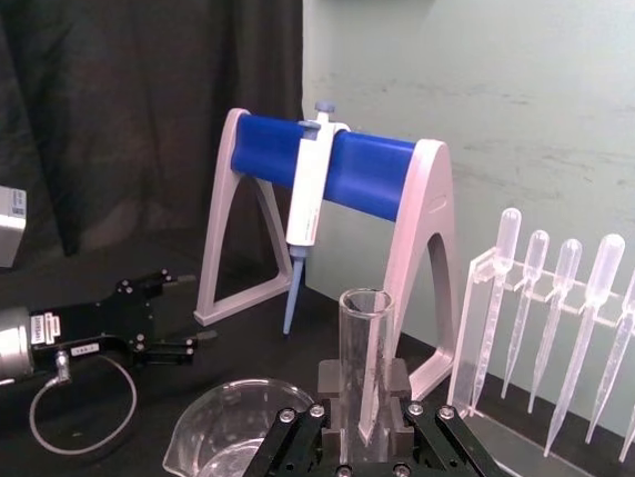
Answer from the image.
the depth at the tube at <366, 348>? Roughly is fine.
About 14 centimetres
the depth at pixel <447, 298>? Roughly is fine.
About 45 centimetres
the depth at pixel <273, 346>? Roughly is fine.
About 56 centimetres
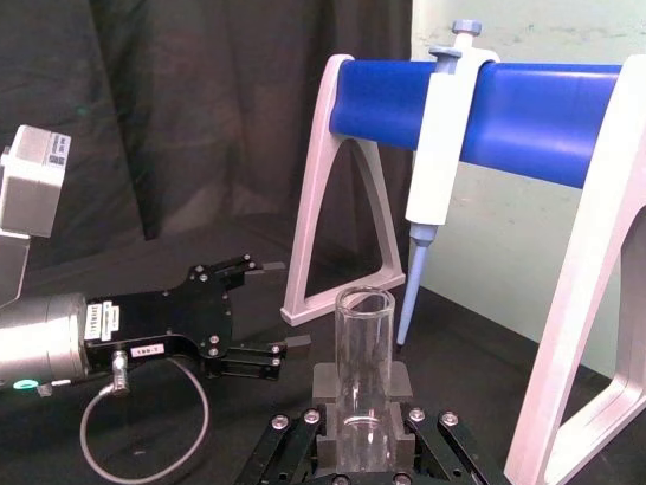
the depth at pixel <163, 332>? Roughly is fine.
About 32 centimetres
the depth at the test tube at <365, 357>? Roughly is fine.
About 14 centimetres
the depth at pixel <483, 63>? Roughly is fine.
About 31 centimetres
